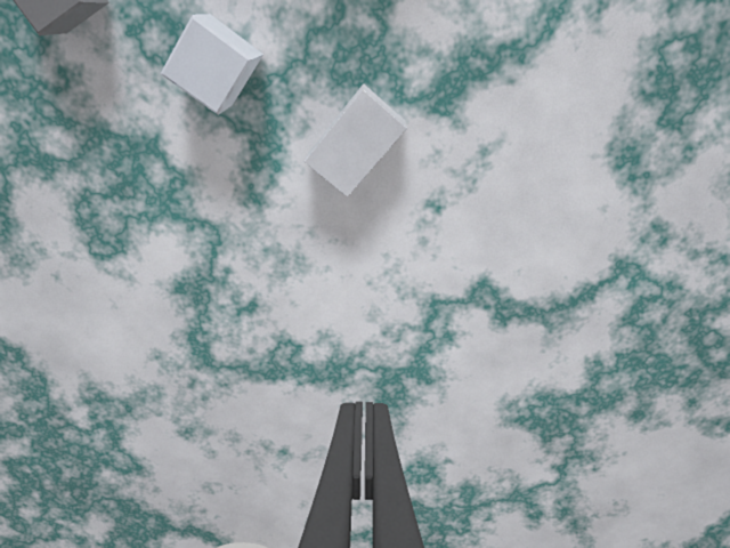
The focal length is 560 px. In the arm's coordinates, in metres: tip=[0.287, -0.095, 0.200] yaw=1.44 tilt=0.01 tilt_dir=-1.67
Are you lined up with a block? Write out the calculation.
Block: pixel (356, 140)
Where the gripper would land: (371, 164)
Gap right in the image ≈ -0.009 m
Gap up in the image ≈ 0.013 m
Image right, in the arm's axes = (cos(yaw), sin(yaw)) = (cos(1.44), sin(1.44)) = (0.130, 0.991)
Image up, in the arm's axes = (-sin(yaw), cos(yaw)) = (-0.991, 0.130)
Move = gap right × image right + gap up × image up = -0.009 × (0.130, 0.991) + 0.013 × (-0.991, 0.130) = (-0.014, -0.007) m
New position = tip + move = (0.287, -0.095) + (-0.014, -0.007) = (0.273, -0.102) m
Length of the move = √((-0.014)² + (-0.007)²) = 0.016 m
Lined up (within 0.02 m)? 0.016 < 0.02, so yes
